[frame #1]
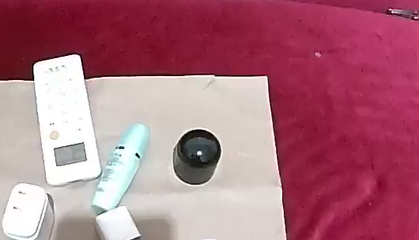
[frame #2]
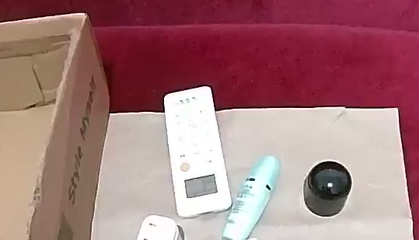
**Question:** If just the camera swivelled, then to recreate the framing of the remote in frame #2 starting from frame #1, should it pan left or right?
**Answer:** left

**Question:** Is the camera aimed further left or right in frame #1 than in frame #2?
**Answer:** right

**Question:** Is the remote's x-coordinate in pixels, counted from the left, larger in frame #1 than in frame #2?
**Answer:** no

